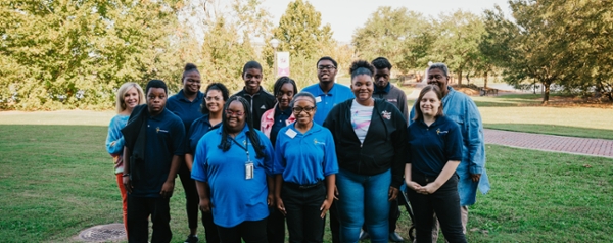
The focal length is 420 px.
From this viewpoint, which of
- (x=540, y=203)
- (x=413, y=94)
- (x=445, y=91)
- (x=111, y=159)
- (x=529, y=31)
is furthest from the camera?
(x=413, y=94)

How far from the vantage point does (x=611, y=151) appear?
1033cm

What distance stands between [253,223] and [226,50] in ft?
82.8

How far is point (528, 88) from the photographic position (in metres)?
38.9

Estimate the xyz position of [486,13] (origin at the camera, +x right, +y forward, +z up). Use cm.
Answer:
(1650, 3825, 986)

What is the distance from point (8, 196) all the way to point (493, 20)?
39284 millimetres

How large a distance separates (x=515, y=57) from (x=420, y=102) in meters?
35.2

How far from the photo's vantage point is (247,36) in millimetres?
29125

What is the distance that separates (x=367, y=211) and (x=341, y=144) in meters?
0.64

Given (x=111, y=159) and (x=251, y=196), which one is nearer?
(x=251, y=196)

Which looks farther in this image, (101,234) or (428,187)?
(101,234)

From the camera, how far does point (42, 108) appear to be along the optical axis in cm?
2770

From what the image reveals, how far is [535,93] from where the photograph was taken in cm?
4938

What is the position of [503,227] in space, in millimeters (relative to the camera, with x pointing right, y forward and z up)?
(2408, 5117, -1294)

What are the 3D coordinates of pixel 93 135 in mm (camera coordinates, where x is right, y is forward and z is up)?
(-7134, 14000, -462)

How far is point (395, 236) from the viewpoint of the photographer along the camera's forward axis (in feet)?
15.8

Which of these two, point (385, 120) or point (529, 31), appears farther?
point (529, 31)

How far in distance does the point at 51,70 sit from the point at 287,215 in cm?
3068

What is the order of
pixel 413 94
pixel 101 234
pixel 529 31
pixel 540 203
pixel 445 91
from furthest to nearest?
pixel 413 94 → pixel 529 31 → pixel 540 203 → pixel 101 234 → pixel 445 91

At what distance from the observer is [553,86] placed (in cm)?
3712

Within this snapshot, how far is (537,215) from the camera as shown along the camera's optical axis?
216 inches

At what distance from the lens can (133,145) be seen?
379 cm

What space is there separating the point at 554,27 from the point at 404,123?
97.0 feet
